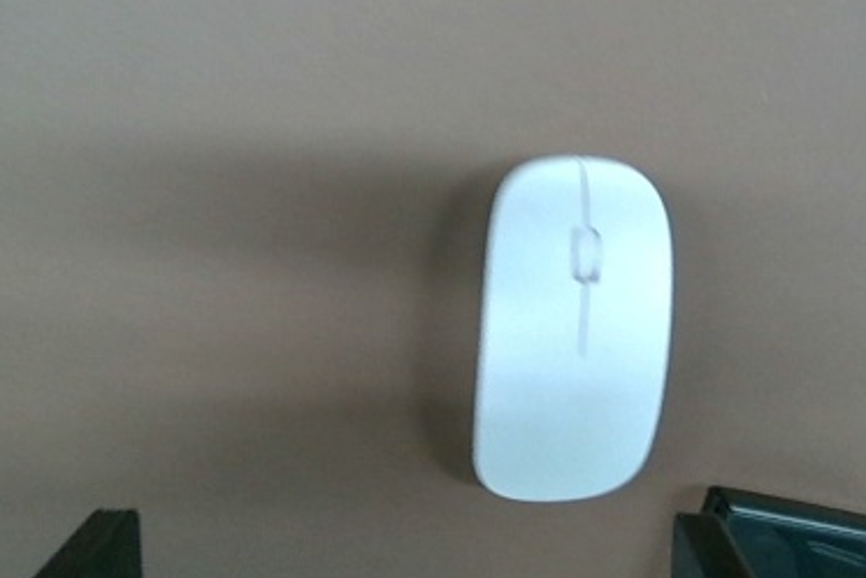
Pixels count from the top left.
Q1. In the gripper's own coordinates, how far up or down is the mouse located at column 572, row 328 from its approach axis in inches?
A1. up: 0.5

Q2. How far in front of the tool tip does the mouse located at column 572, row 328 sit along the gripper's pointing direction, ignoring sideways offset in inches? Digits only.
A2. 4.2

Q3. How far is the mouse located at column 572, row 328 laterally from where the fingertips are in inches?
A3. right: 1.7

